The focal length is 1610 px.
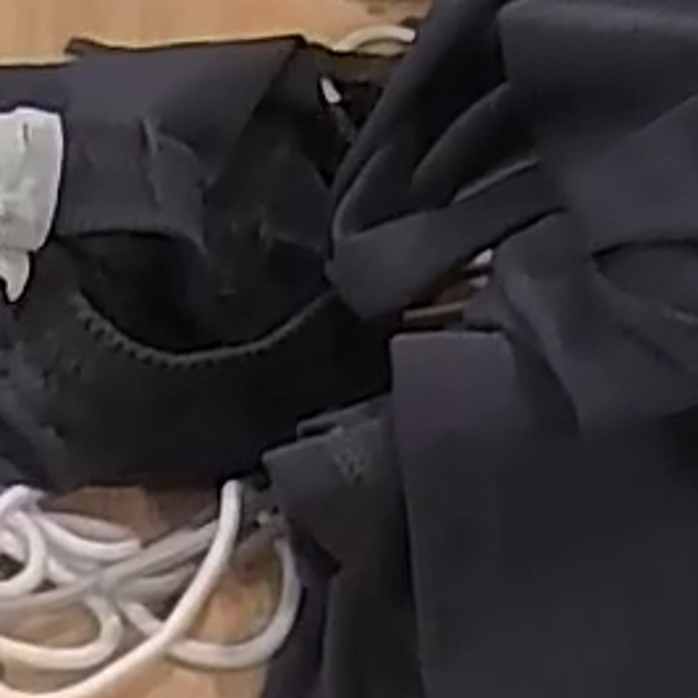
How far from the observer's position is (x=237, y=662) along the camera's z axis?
1.583 feet

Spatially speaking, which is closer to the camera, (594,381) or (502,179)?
(594,381)

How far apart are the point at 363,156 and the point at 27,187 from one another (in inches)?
4.16

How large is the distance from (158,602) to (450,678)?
0.411ft

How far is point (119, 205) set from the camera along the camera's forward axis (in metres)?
0.501

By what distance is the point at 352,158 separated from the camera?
50.4 cm

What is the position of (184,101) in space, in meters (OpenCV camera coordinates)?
(-0.060, -0.090, 0.578)

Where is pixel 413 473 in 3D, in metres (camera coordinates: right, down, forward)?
(0.015, 0.029, 0.386)

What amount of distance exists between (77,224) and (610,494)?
0.201 m

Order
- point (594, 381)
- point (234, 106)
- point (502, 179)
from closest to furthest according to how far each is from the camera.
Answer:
point (594, 381), point (502, 179), point (234, 106)

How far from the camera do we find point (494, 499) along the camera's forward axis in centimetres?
38.6

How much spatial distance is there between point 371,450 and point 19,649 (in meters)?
0.144

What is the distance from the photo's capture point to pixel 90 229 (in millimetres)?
502

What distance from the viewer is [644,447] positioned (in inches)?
14.84

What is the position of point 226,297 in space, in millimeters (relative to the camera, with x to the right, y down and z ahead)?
(-42, -18, 555)

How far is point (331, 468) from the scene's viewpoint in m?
0.389

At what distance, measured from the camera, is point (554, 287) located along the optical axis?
1.283 ft

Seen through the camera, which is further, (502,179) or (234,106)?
(234,106)

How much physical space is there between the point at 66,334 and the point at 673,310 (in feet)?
0.713

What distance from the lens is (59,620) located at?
478 mm

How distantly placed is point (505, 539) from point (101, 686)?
0.142 metres

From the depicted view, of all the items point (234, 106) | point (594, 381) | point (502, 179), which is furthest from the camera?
point (234, 106)
